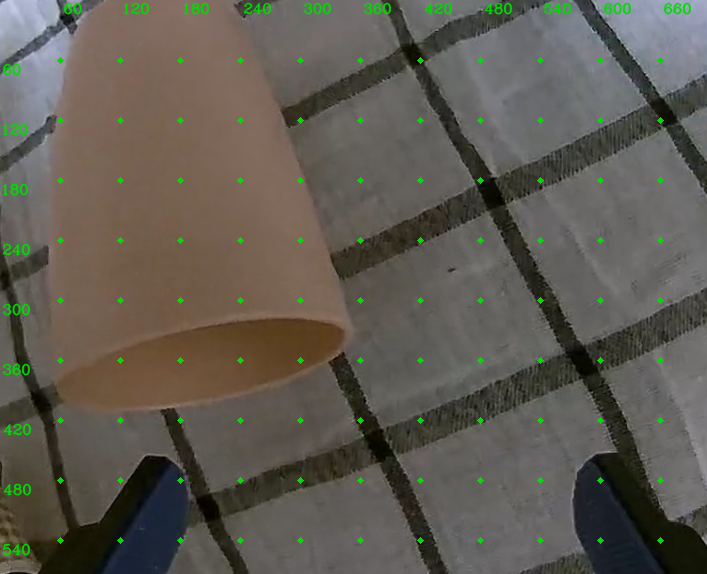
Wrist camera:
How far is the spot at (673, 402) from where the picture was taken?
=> 0.146 m
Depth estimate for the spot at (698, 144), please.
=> 0.155 m
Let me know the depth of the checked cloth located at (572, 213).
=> 0.162 m
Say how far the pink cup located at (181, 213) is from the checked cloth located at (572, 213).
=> 0.103 m
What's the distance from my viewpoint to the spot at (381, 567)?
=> 0.161 m
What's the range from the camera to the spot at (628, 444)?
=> 0.148 m
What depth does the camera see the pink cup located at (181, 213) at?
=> 0.123 m
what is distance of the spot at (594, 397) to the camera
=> 0.153 m
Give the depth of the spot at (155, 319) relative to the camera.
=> 0.114 m
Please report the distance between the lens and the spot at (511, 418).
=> 0.159 m
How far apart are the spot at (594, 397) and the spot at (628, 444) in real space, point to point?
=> 0.016 m
